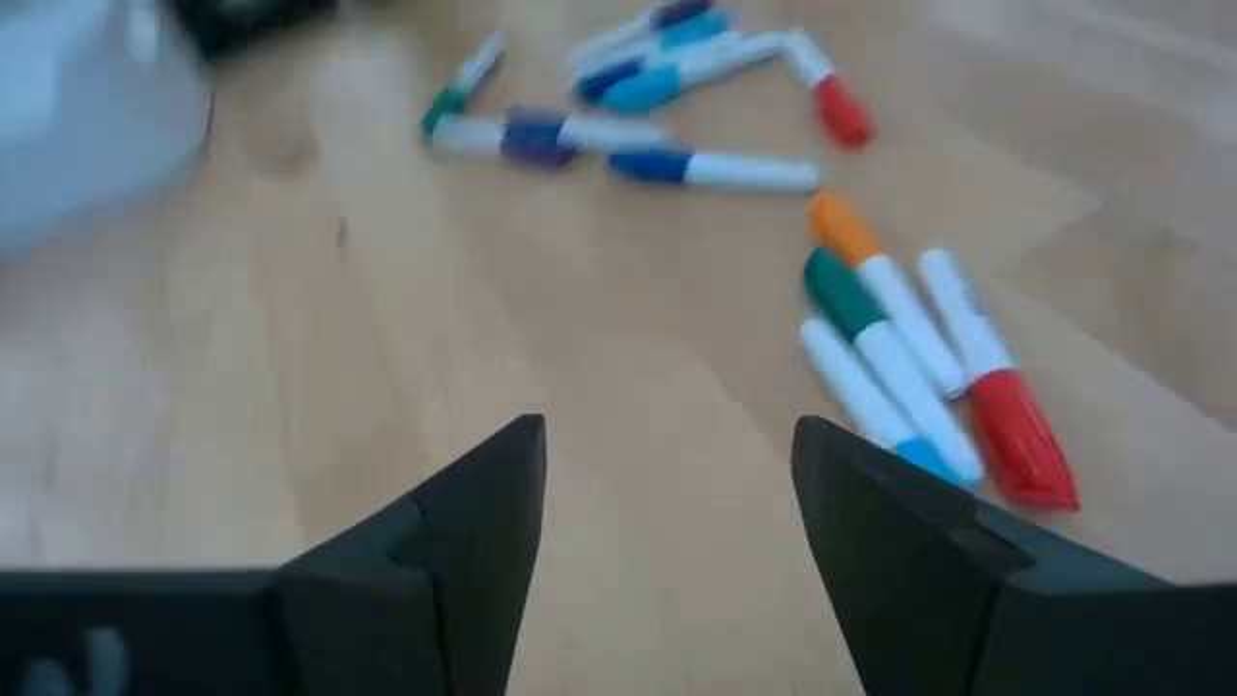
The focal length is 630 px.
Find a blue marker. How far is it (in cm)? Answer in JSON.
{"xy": [660, 165], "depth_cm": 25.8}
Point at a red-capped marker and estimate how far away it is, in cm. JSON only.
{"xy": [1029, 466], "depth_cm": 15.5}
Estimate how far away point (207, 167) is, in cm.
37.9
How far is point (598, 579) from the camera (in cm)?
17.3
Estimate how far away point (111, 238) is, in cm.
35.2
